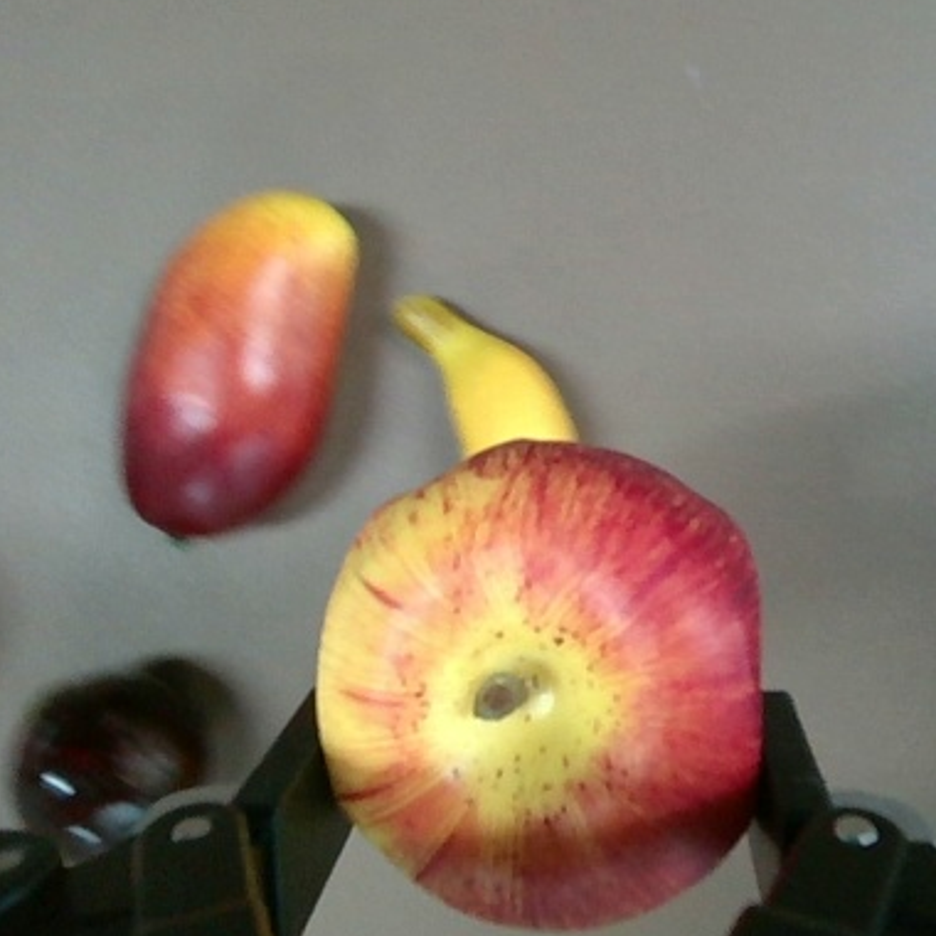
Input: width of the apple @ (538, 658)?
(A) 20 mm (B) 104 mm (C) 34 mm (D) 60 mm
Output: (D)
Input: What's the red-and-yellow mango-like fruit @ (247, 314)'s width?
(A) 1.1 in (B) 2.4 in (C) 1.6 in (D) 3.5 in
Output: (B)
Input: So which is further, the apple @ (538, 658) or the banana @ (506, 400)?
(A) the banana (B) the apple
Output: (A)
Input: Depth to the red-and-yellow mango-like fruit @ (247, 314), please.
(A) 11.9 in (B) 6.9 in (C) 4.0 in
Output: (A)
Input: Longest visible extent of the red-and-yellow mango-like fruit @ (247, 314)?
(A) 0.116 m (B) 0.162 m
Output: (A)
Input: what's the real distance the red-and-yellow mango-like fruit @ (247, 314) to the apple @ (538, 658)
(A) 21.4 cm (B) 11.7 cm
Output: (A)
